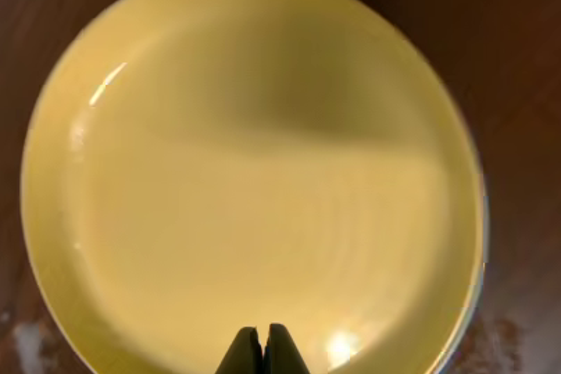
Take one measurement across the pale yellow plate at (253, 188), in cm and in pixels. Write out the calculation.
Real size ≈ 19.2 cm
Opposite edges: (22, 194), (482, 201)
Size in pixels = √((482 - 22)² + (201 - 194)²) = 460 px
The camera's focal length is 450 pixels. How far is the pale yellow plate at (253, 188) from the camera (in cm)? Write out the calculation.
Depth = focal length × real size / size in pixels = 450 × 19.2 / 460 = 18.8 cm
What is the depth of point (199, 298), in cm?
20.5
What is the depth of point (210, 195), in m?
0.200
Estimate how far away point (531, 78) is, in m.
0.159
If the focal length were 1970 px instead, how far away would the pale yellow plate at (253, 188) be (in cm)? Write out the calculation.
Depth = focal length × real size / size in pixels = 1970 × 19.2 / 460 = 82.2 cm
